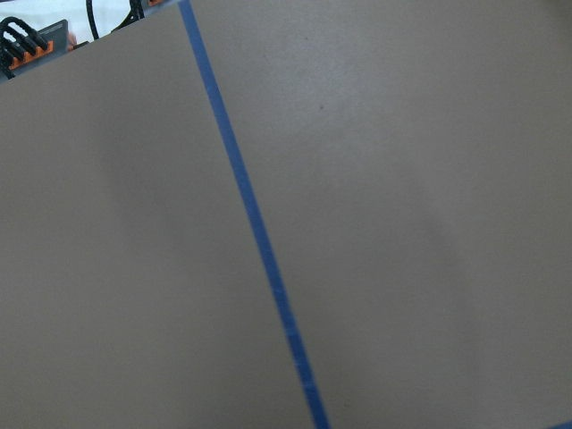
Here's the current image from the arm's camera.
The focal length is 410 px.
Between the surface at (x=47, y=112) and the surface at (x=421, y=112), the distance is 309 millimetres.
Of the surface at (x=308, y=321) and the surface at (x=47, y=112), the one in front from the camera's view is the surface at (x=308, y=321).
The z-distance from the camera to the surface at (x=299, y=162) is 315 millimetres.
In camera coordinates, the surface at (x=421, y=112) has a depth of 307 millimetres.
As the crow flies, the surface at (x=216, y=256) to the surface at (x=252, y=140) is 94 millimetres.
